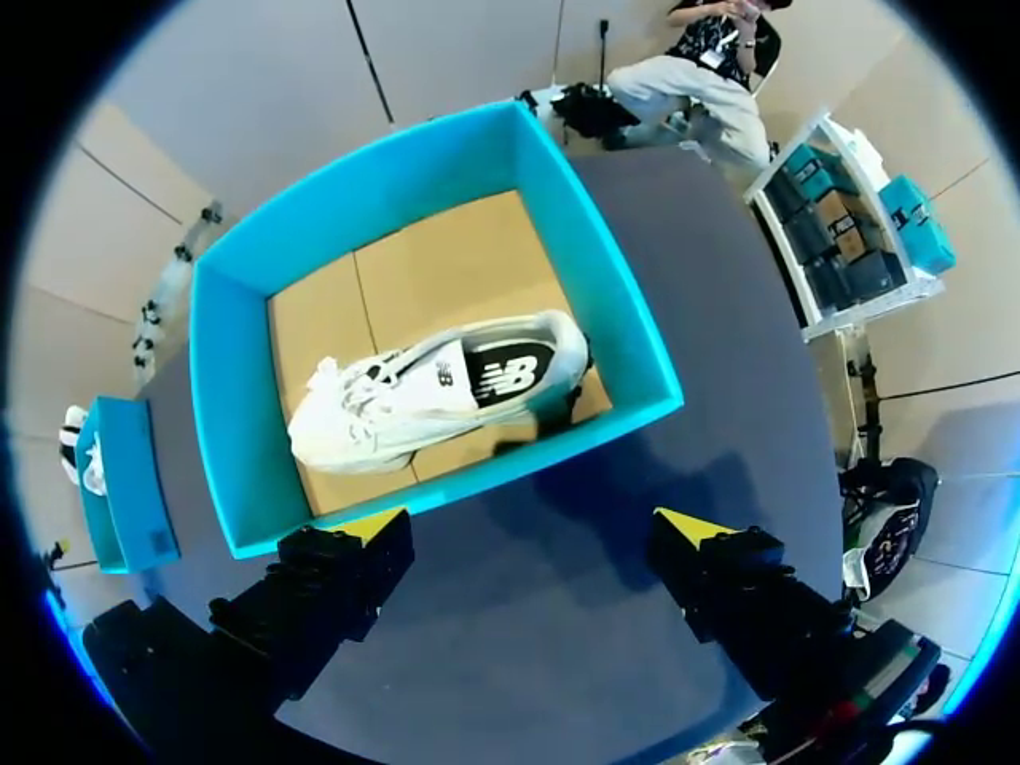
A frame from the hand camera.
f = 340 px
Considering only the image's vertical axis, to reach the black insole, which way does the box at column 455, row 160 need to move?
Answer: down
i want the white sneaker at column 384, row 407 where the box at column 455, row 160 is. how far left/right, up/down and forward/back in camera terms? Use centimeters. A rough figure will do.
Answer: right 3, up 24 and forward 4
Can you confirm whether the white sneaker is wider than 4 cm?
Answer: Yes.
